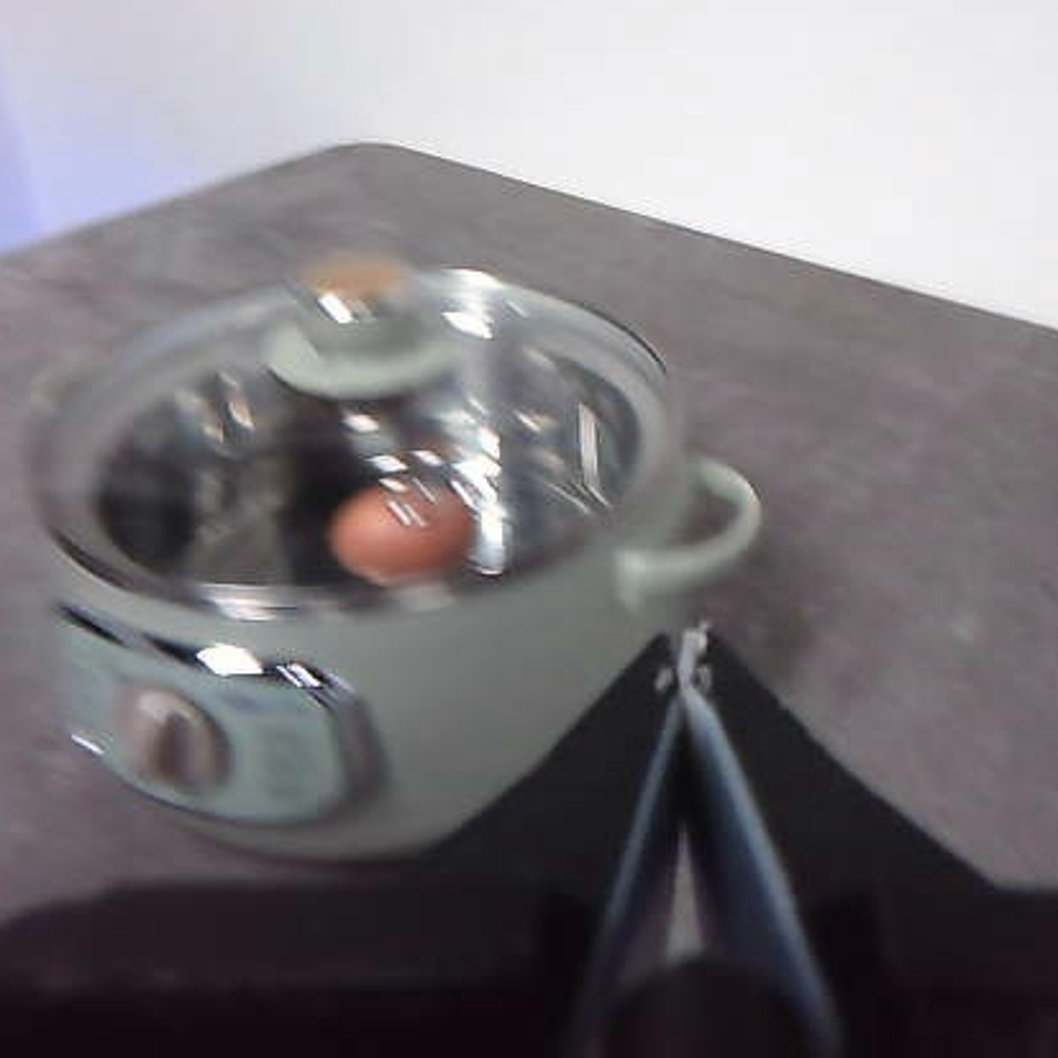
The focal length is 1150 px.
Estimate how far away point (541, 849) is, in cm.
8.3
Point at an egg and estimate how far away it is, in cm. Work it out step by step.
Pixel: (400, 531)
Edge pixels: (332, 544), (470, 516)
Span in the image = √((470 − 332)² + (544 − 516)²) = 141 px
Physical span ≈ 5.6 cm
Depth = focal length × physical span ÷ span in the image = 1150 × 5.6 ÷ 141 = 45.7 cm
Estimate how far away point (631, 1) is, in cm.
89.2
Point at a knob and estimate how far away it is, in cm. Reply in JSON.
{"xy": [172, 744], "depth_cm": 36.8}
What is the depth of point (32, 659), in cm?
51.8
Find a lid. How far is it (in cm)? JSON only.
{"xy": [493, 393], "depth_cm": 52.6}
